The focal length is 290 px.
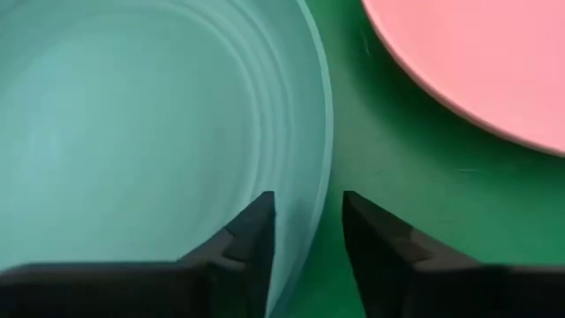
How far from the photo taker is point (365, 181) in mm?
126

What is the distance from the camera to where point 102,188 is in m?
0.136

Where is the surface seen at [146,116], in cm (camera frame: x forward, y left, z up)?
(14.0, 6.6, 2.2)

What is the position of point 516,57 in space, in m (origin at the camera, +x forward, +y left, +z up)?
(0.123, -0.101, 0.044)

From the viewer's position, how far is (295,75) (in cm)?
13.4

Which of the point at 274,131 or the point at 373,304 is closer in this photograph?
the point at 373,304

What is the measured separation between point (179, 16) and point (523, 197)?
17.9 centimetres

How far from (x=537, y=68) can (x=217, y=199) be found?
0.147m

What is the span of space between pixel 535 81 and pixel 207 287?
5.90 inches

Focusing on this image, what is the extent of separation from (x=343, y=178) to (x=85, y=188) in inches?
4.81

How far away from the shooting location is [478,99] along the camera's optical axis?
4.61 inches

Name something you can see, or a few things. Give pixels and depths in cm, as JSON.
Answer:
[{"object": "green mat", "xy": [380, 151], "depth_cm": 12.8}]

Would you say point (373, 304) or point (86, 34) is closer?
point (373, 304)

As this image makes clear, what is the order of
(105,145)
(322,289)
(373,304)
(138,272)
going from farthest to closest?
(105,145) > (322,289) > (373,304) > (138,272)

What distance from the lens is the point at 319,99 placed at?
0.132m

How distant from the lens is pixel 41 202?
140mm

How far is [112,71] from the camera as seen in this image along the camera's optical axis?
0.148 m

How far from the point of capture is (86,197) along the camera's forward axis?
13.6 cm
